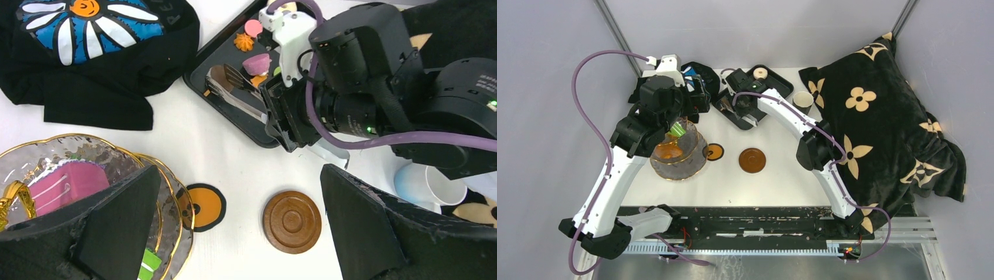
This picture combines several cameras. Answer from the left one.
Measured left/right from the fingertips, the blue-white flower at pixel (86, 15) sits 25 centimeters left.
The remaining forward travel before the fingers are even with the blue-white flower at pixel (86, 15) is 35 centimeters.
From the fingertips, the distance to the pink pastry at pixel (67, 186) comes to 15 centimeters.
